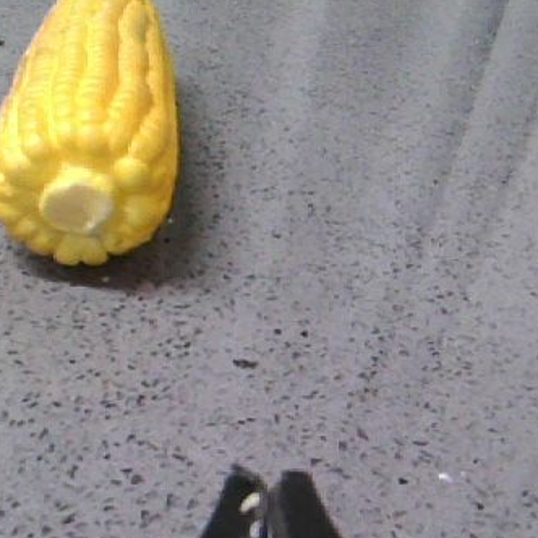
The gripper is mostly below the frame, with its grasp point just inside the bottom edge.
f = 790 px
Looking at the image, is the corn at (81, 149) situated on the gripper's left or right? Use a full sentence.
Measured against the claw, the corn at (81, 149) lies left.
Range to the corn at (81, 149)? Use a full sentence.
Seen from the camera, the corn at (81, 149) lies at a depth of 7.7in.
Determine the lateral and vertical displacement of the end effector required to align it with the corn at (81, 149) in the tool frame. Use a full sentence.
The alignment correction needed for the corn at (81, 149) in the gripper frame is 1.8in to the left and 1.6in up.
